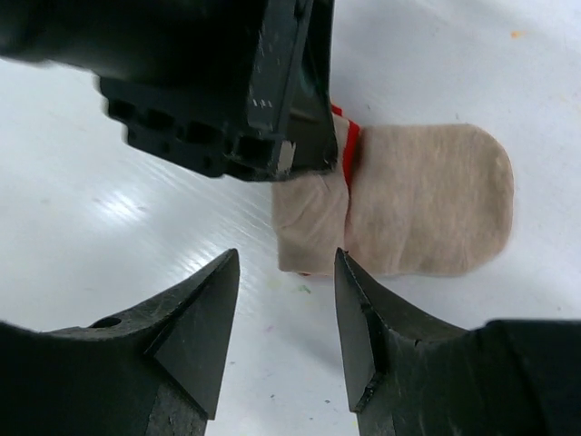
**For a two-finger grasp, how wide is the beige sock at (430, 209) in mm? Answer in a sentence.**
The true width of the beige sock at (430, 209) is 84 mm.

